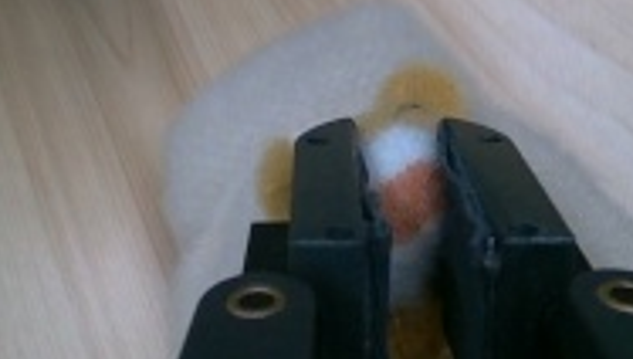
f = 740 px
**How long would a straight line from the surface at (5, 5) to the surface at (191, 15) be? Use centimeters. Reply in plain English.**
The surface at (191, 15) lies at a distance from the surface at (5, 5) of about 7.1 centimeters.

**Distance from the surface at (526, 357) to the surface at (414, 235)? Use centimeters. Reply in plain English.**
Between the surface at (414, 235) and the surface at (526, 357), the distance is 2.4 centimeters.

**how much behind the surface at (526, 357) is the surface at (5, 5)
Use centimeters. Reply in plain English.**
Relative to the surface at (526, 357), the surface at (5, 5) is further back by 18.2 centimeters.

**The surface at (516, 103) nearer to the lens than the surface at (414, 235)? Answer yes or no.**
No

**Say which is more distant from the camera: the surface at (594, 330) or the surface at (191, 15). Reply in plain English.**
Of the surface at (594, 330) and the surface at (191, 15), the one with the larger depth is the surface at (191, 15).

